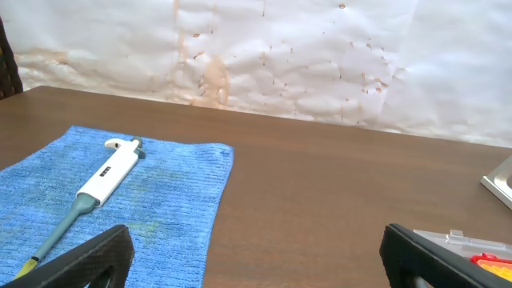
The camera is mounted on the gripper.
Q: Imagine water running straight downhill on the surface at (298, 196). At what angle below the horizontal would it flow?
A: 0 deg
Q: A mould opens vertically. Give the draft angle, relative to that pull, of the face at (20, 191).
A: 89 deg
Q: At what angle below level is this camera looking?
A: 30 deg
